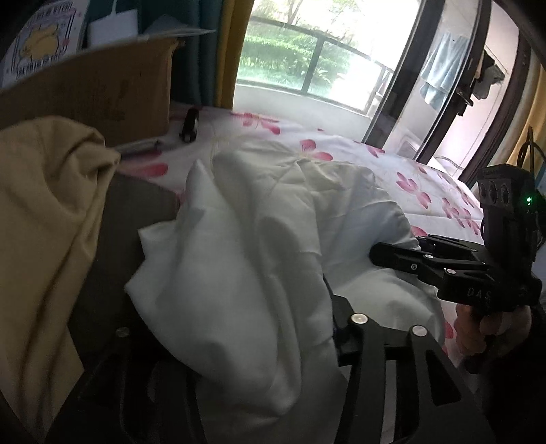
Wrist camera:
The distance between the lens and the bunched white garment @ x=273, y=212 is 9.0 cm.
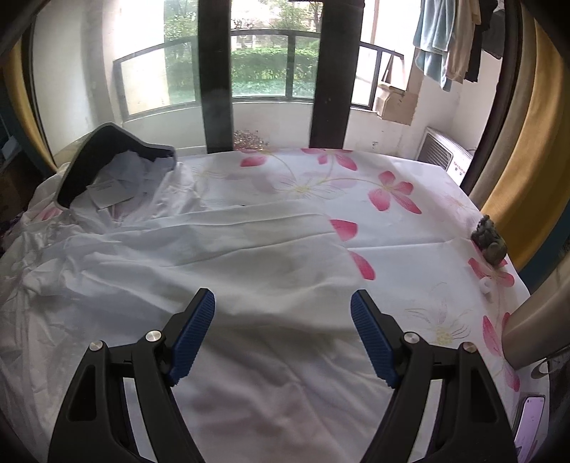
The distance between the lens and the hood @ x=107, y=160 is 28.4 cm.
